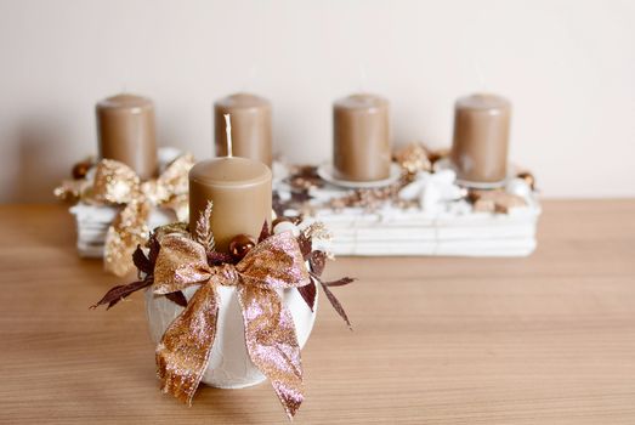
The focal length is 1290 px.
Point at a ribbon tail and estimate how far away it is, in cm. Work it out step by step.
Pixel: (273, 343)
Edge pixels: (251, 285), (296, 411)
Span in pixels = sqrt((296 - 251)**2 + (411 - 285)**2) = 134 px
True span ~ 9.5 cm
Distance = focal length * true span / span in pixels = 1290 * 9.5 / 134 = 91.5 cm
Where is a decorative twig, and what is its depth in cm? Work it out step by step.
Pixel: (205, 228)
Edge pixels: (207, 251), (208, 200)
Span in pixels = sqrt((208 - 207)**2 + (251 - 200)**2) = 51 px
True span ~ 3.7 cm
Distance = focal length * true span / span in pixels = 1290 * 3.7 / 51 = 93.6 cm
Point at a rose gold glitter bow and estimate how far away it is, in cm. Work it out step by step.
Pixel: (255, 312)
Edge pixels: (160, 247), (301, 380)
Span in pixels = sqrt((301 - 160)**2 + (380 - 247)**2) = 194 px
True span ~ 13.9 cm
Distance = focal length * true span / span in pixels = 1290 * 13.9 / 194 = 92.4 cm
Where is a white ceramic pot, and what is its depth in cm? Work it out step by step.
Pixel: (228, 333)
Edge pixels: (149, 328), (307, 339)
Span in pixels = sqrt((307 - 149)**2 + (339 - 328)**2) = 158 px
True span ~ 11.7 cm
Distance = focal length * true span / span in pixels = 1290 * 11.7 / 158 = 95.5 cm
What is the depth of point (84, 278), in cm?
117.3
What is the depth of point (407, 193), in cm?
124.3
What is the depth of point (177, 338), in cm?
92.4
